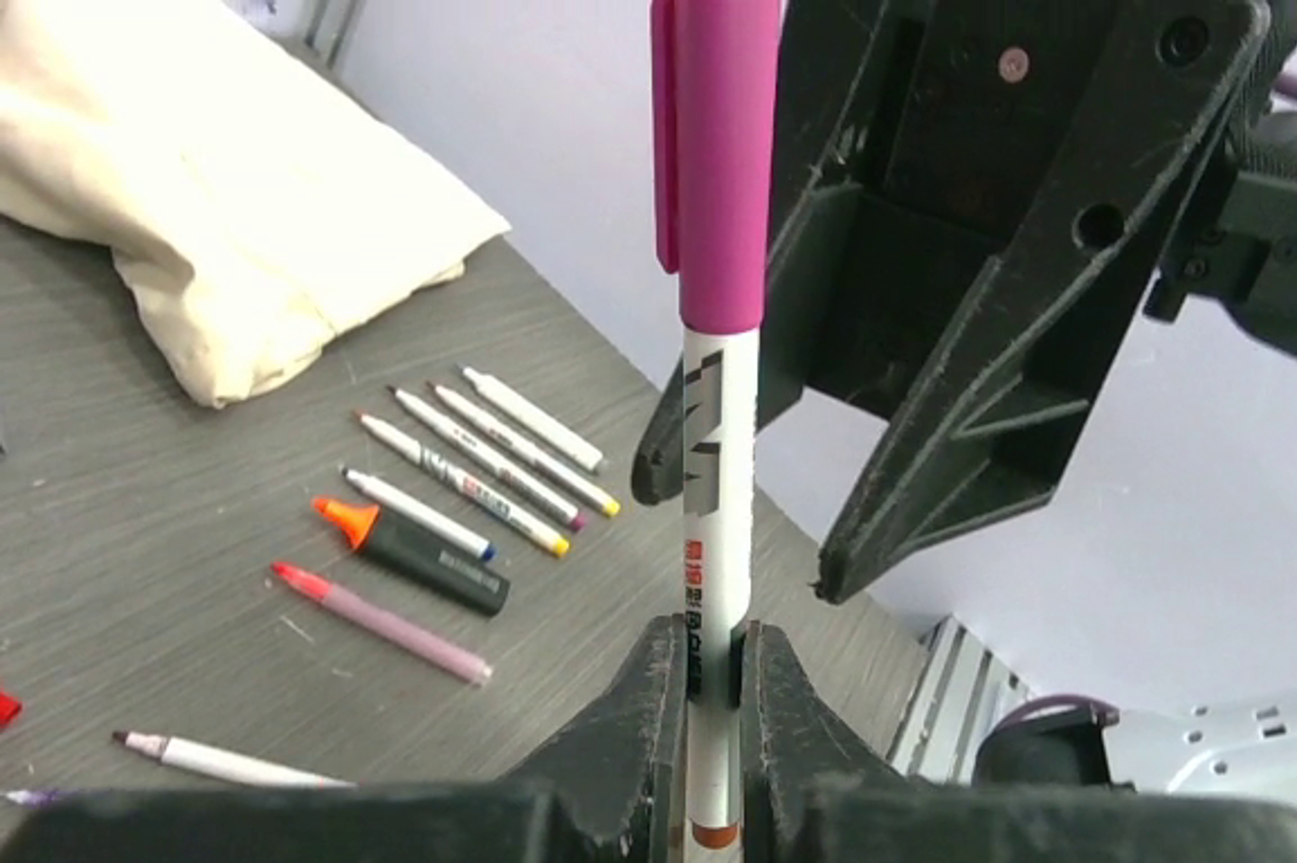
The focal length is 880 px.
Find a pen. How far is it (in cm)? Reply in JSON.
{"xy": [437, 466], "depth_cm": 47.6}
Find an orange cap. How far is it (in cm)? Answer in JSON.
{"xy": [356, 518], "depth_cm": 40.9}
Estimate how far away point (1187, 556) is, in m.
0.648
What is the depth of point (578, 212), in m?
0.723
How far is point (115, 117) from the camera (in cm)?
40.9
